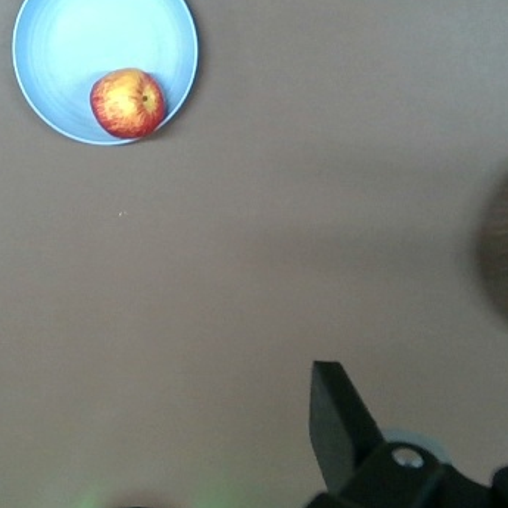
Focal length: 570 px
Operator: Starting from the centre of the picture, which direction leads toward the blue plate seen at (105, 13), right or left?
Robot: left
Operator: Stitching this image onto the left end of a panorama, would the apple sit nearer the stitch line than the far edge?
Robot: no
